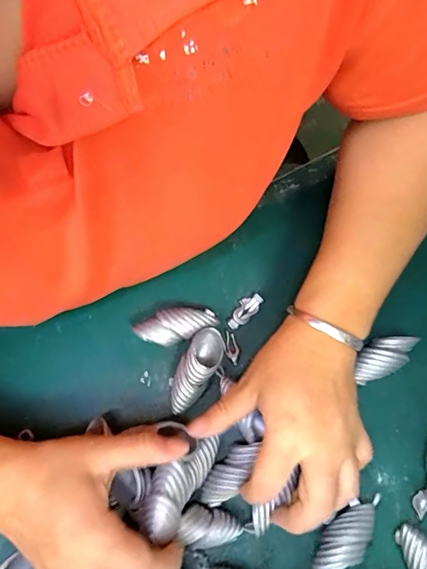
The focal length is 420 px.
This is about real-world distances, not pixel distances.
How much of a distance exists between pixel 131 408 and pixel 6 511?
106 millimetres

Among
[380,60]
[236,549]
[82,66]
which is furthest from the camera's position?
[236,549]

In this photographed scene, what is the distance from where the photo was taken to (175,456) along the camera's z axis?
27.9cm

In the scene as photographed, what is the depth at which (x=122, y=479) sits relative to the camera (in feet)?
0.976

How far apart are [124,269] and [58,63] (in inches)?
5.41

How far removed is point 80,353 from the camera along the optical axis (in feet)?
1.137

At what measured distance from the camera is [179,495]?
275 mm

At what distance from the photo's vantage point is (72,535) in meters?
0.244

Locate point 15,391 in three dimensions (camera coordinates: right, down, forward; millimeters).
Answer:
(-157, 85, 338)

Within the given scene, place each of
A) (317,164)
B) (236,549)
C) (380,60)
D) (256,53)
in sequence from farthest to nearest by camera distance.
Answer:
1. (317,164)
2. (236,549)
3. (380,60)
4. (256,53)

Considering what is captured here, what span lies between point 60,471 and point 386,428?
238 millimetres

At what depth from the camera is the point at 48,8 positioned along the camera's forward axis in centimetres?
13.6

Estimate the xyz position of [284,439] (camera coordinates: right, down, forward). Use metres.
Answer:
(0.044, 0.096, 0.263)

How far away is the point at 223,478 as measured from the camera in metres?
0.304

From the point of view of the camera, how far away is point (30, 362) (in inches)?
13.53

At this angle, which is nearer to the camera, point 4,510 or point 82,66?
point 82,66

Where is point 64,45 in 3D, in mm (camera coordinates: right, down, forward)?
(-50, -80, 142)

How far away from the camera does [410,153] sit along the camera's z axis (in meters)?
0.269

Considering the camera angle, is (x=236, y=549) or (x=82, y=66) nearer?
(x=82, y=66)

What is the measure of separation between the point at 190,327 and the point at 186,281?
4.9 cm

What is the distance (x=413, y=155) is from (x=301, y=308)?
4.77 inches

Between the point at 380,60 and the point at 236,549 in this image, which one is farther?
the point at 236,549
